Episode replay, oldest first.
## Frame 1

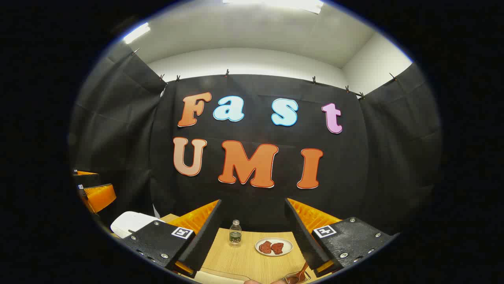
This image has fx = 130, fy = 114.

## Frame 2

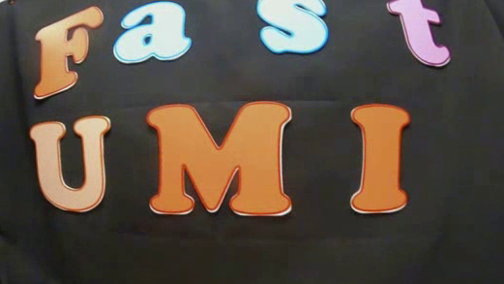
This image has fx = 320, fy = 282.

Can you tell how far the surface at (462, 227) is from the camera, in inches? The camera is 28in from the surface at (462, 227).
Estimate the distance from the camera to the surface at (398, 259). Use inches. The camera is 28in from the surface at (398, 259).
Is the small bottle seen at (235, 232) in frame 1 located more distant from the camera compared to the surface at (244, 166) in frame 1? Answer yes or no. No.
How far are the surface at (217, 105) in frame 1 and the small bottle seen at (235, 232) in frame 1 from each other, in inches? My estimate is 36in.
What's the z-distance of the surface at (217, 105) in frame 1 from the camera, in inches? Approximately 34in.
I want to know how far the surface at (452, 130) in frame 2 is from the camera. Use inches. Somewhere near 29in.
